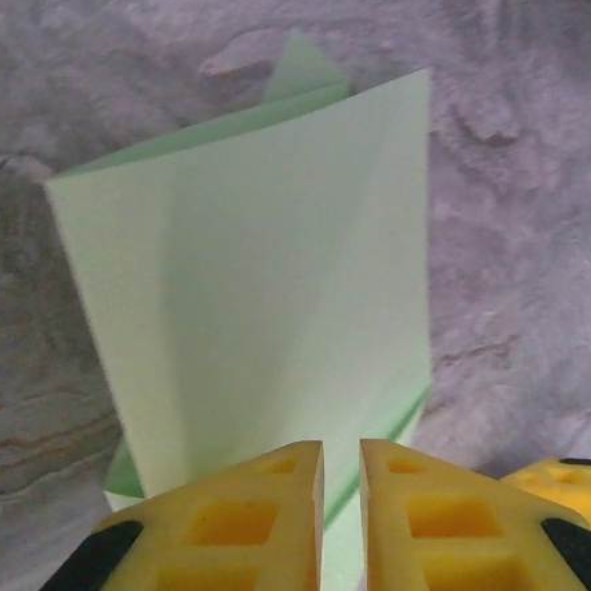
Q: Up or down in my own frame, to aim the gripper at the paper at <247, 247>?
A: up
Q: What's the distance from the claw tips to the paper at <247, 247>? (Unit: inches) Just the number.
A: 1.7
